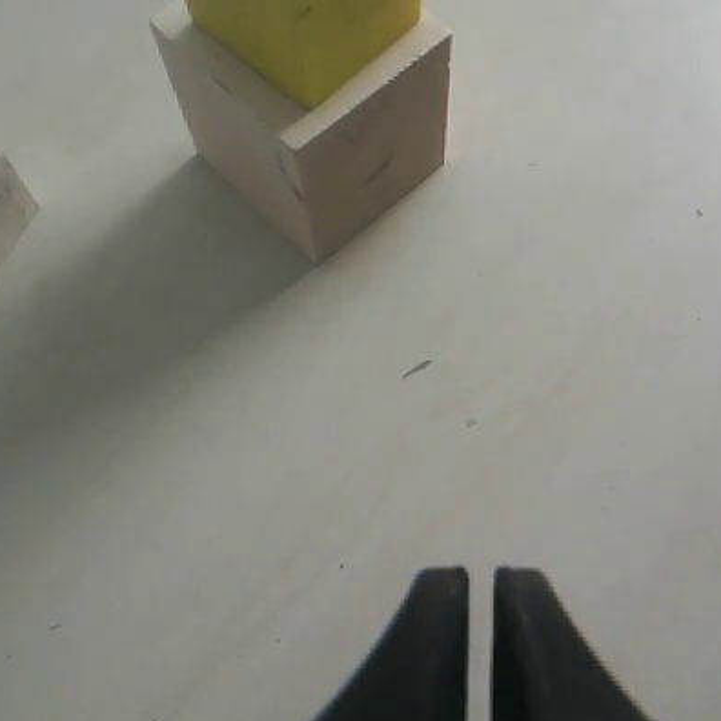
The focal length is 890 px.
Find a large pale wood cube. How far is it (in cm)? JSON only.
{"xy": [324, 168], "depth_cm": 33.4}
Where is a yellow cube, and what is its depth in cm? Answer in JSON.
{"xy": [308, 46], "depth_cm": 29.5}
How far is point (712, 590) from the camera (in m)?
0.35
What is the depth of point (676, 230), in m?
0.41
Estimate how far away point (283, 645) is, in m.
0.33
